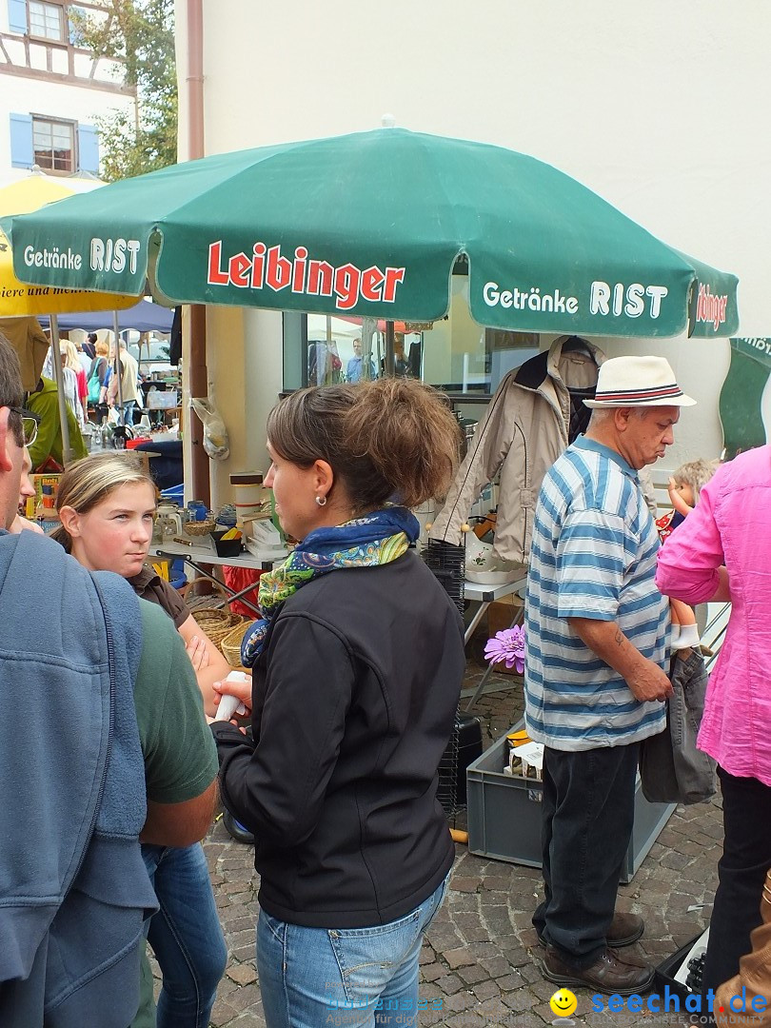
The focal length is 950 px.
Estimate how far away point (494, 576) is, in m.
4.953
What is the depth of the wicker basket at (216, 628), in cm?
543.8
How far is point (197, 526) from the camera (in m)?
5.465
